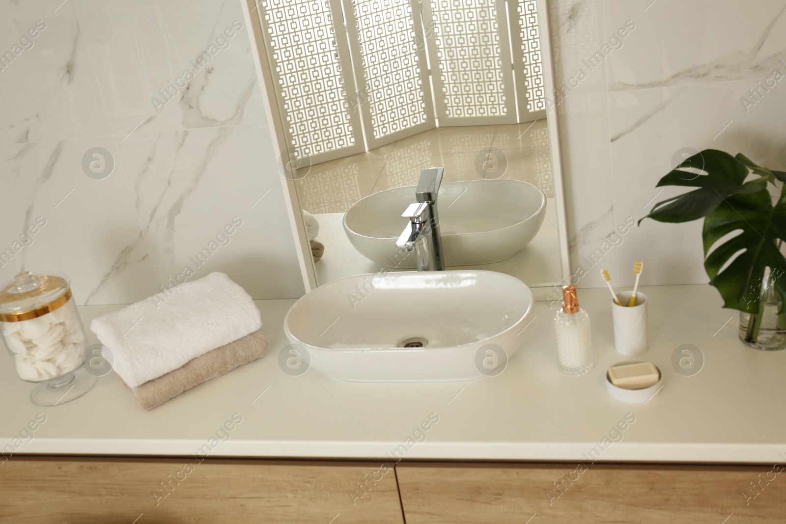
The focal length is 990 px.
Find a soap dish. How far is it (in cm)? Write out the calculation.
Pixel: (633, 393)
Endpoints: (606, 389), (662, 386)
Size in the image = √((662 - 606)² + (389 - 386)²) = 56 px
Physical size ≈ 10.2 cm
Distance from the camera = focal length × physical size / size in the image = 990 × 10.2 / 56 = 180.3 cm
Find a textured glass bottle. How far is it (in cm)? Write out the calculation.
Pixel: (573, 335)
Endpoints: (569, 286), (576, 375)
Size in the image = √((576 - 569)² + (375 - 286)²) = 89 px
Physical size ≈ 16.9 cm
Distance from the camera = focal length × physical size / size in the image = 990 × 16.9 / 89 = 188.0 cm
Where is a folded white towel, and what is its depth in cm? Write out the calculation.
Pixel: (175, 326)
Endpoints: (111, 349), (251, 299)
Size in the image = √((251 - 111)² + (349 - 299)²) = 149 px
Physical size ≈ 30.6 cm
Distance from the camera = focal length × physical size / size in the image = 990 × 30.6 / 149 = 203.3 cm
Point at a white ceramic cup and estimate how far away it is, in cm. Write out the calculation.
Pixel: (631, 324)
Endpoints: (630, 354), (631, 292)
Size in the image = √((631 - 630)² + (354 - 292)²) = 62 px
Physical size ≈ 11.9 cm
Distance from the camera = focal length × physical size / size in the image = 990 × 11.9 / 62 = 190.0 cm
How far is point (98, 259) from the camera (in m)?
2.425
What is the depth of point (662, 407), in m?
1.770
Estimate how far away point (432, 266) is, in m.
2.132
